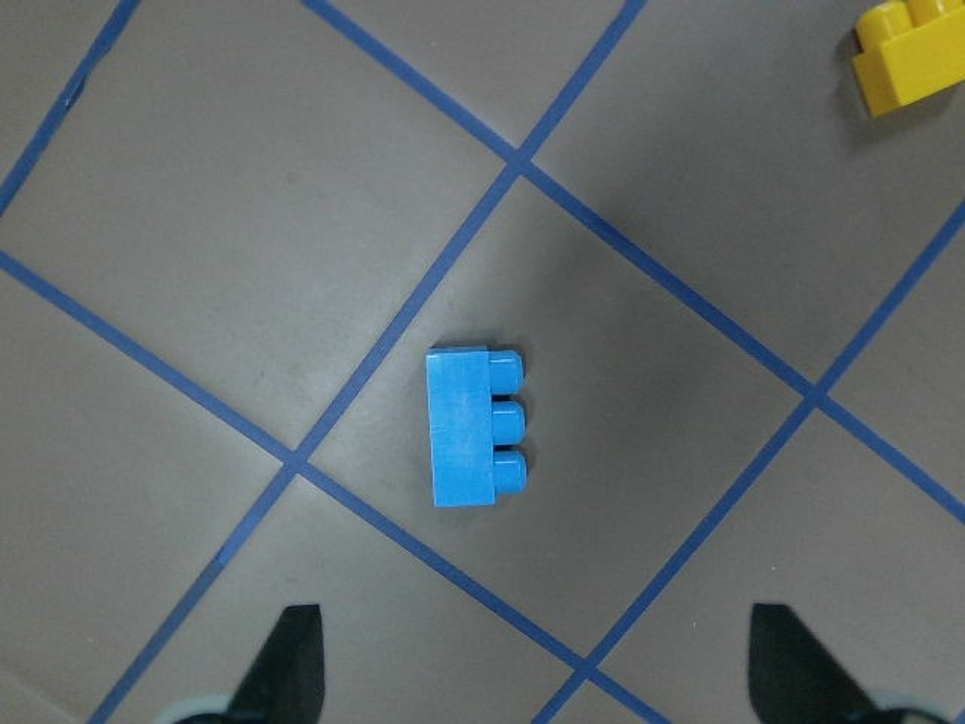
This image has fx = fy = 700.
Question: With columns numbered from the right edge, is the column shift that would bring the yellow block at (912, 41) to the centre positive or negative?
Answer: positive

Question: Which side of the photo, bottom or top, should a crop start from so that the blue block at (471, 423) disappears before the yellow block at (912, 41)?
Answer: bottom

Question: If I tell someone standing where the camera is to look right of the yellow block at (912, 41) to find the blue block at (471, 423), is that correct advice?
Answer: no

